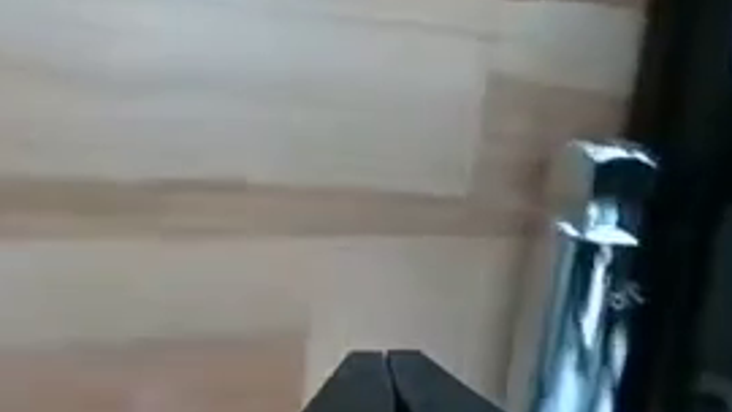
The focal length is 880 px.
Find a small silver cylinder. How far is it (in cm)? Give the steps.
Pixel: (581, 294)
Edges: (527, 286), (634, 307)
Size in pixels = √((634 - 527)² + (307 - 286)²) = 109 px
Actual size ≈ 2.0 cm
Distance from the camera = focal length · actual size / size in pixels = 880 · 2.0 / 109 = 16.1 cm
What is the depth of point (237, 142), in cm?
14.4
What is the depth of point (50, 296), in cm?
14.1
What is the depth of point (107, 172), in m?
0.138
